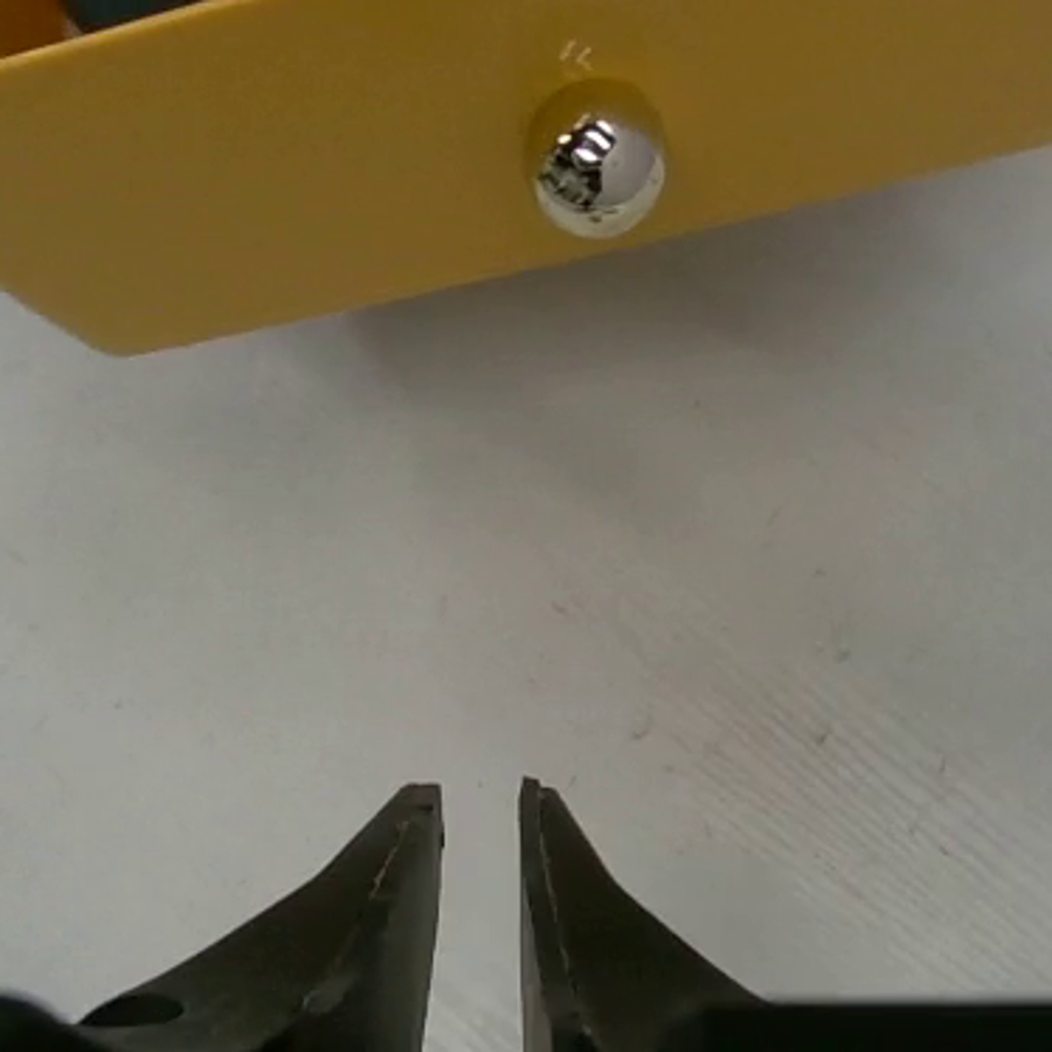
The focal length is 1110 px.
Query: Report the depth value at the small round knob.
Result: about 166 millimeters
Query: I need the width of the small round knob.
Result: about 19 millimeters
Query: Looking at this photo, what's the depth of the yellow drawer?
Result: about 168 millimeters
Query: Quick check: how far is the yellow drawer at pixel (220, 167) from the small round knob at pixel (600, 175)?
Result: about 58 millimeters
